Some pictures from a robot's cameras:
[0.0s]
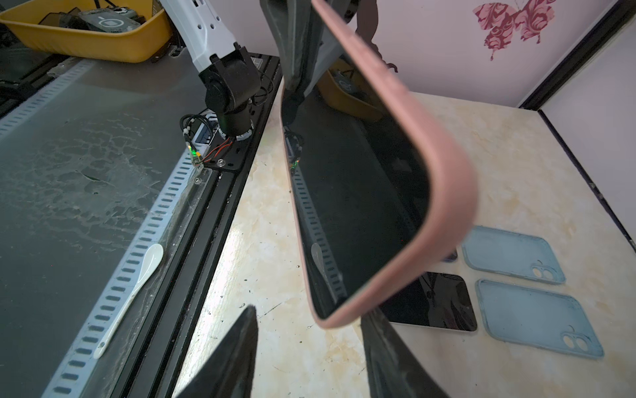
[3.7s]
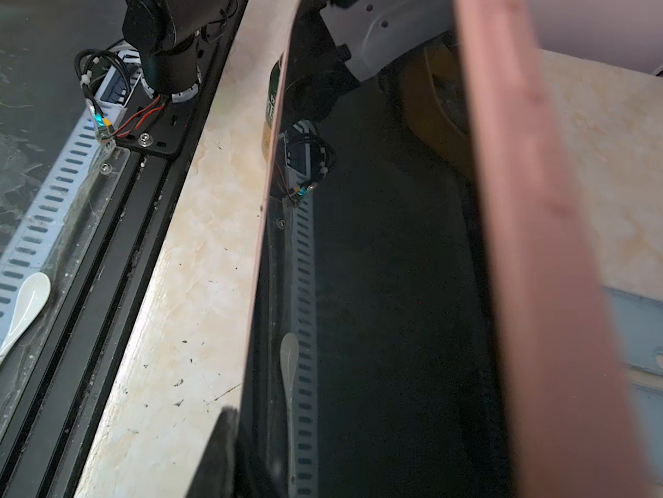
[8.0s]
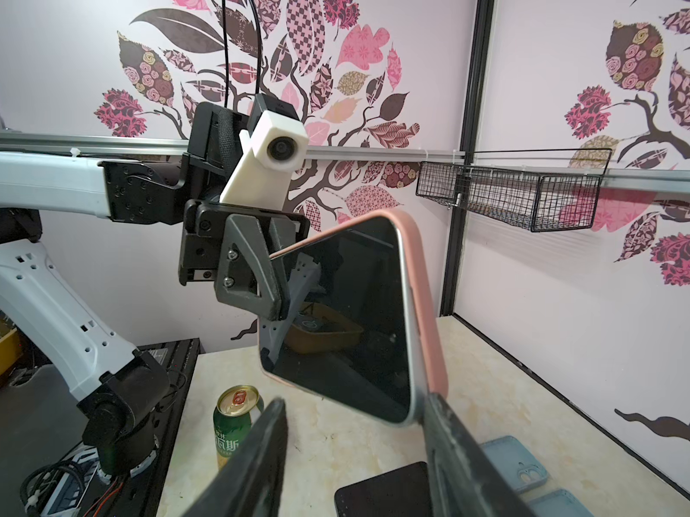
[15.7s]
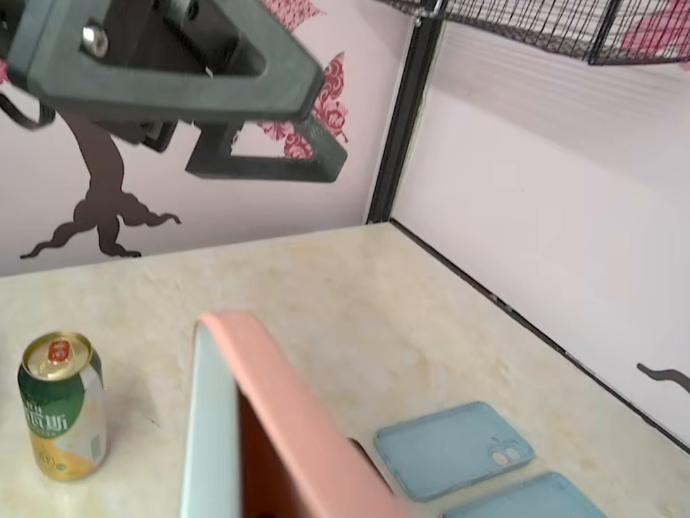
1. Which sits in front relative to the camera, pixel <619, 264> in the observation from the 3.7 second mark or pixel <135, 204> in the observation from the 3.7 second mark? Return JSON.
{"value": "pixel <135, 204> in the observation from the 3.7 second mark"}
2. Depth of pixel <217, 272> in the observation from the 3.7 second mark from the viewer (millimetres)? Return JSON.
{"value_mm": 338}
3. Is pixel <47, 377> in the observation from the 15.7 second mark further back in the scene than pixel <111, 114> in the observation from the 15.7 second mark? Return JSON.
{"value": true}
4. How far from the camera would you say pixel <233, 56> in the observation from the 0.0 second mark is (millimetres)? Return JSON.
{"value_mm": 345}
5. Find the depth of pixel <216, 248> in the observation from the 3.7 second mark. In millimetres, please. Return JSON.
{"value_mm": 347}
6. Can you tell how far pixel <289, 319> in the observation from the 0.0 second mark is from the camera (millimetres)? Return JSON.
{"value_mm": 295}
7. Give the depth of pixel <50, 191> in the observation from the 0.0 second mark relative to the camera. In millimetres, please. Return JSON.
{"value_mm": 362}
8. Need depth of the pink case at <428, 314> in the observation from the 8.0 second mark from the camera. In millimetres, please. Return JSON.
{"value_mm": 97}
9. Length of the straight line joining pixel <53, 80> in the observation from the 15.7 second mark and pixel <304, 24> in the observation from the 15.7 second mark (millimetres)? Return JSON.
{"value_mm": 667}
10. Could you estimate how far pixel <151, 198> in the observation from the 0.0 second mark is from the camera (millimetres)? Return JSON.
{"value_mm": 370}
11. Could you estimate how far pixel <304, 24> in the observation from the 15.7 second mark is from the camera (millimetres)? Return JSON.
{"value_mm": 721}
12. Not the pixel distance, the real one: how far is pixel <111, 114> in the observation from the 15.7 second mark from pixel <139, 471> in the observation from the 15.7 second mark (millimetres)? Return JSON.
{"value_mm": 365}
